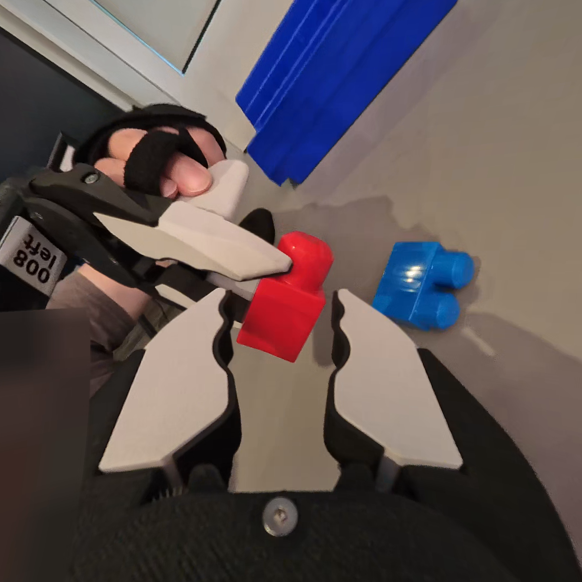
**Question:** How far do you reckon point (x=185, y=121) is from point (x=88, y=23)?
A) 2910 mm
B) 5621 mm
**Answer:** A

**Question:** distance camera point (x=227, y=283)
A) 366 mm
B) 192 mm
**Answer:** B

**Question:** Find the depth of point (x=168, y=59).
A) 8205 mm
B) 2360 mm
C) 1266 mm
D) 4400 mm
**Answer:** B

